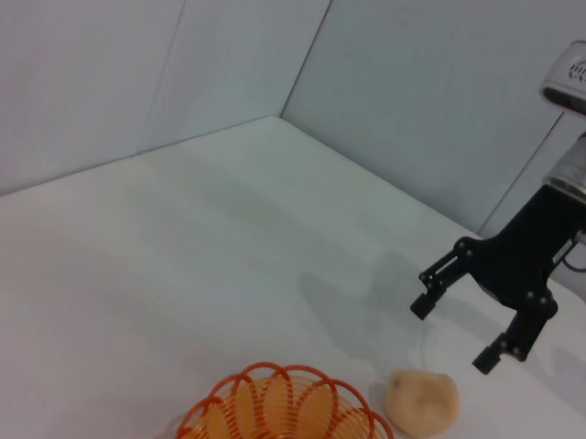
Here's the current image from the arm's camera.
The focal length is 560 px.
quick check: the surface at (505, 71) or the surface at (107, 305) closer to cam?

That's the surface at (107, 305).

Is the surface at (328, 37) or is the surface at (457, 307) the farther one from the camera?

It's the surface at (328, 37).

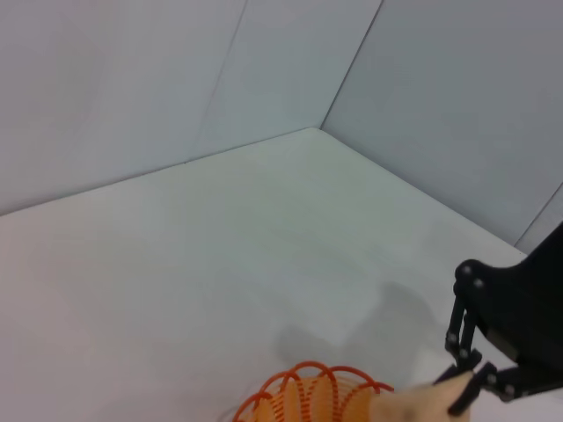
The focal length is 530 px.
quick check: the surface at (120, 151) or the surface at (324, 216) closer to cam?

That's the surface at (120, 151).

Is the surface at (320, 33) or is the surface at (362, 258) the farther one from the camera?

It's the surface at (320, 33).

